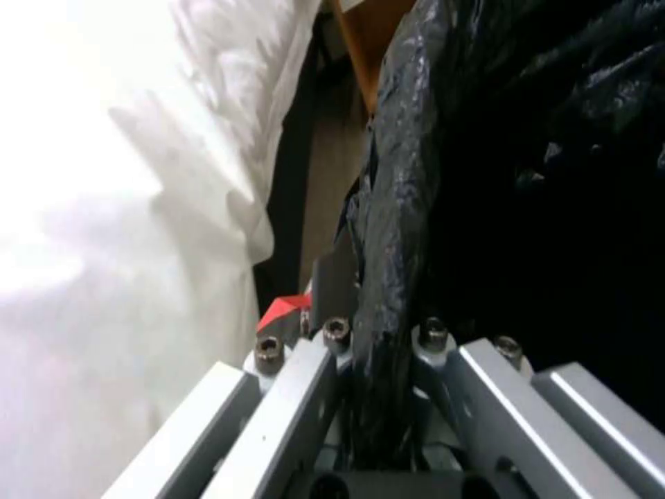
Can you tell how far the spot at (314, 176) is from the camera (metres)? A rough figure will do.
1.06
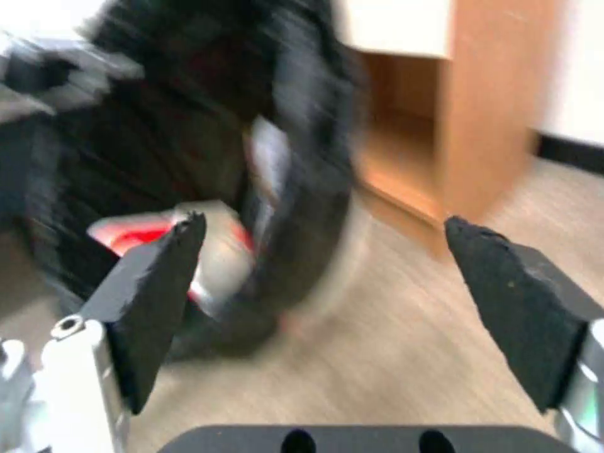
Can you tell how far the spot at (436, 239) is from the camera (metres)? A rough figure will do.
0.57
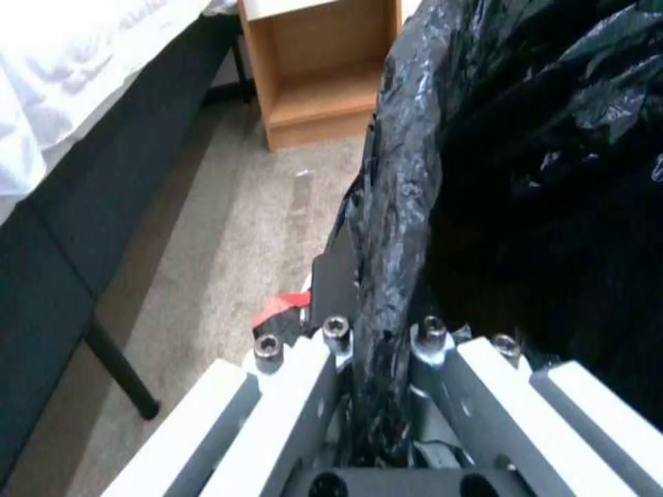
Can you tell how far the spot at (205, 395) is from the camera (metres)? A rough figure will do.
0.08
